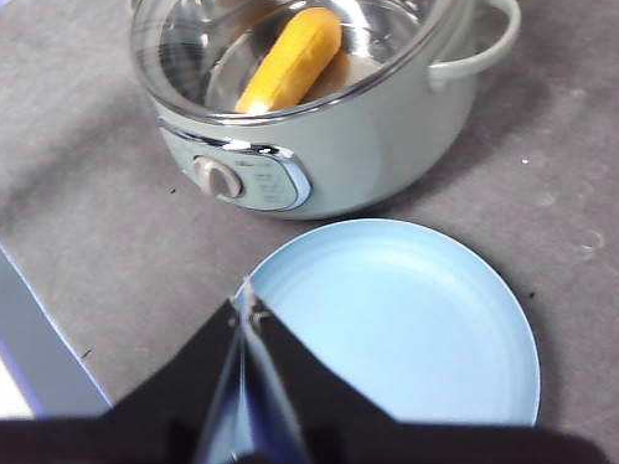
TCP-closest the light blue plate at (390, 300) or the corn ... the light blue plate
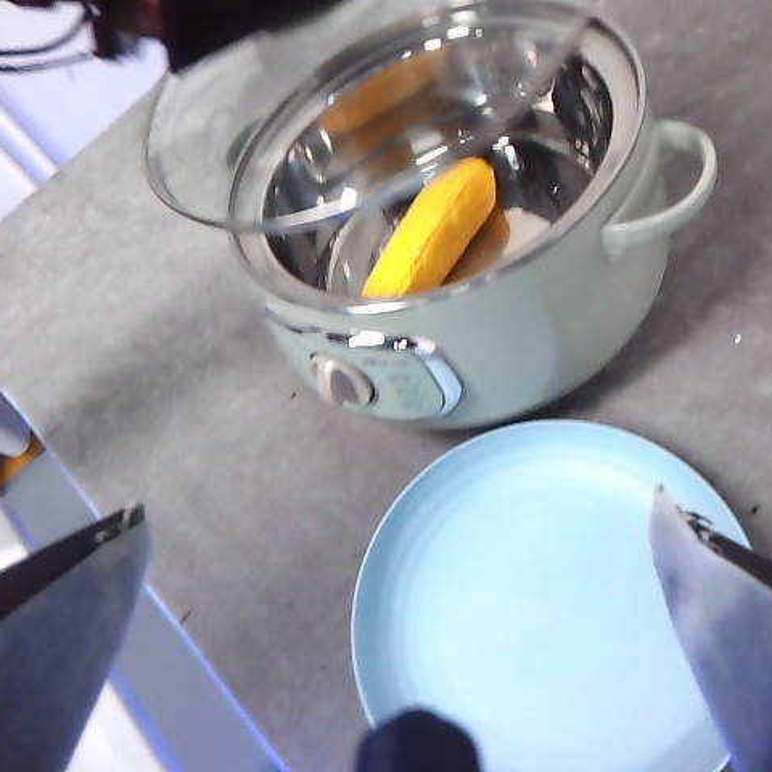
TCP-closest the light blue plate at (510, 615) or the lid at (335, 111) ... the light blue plate
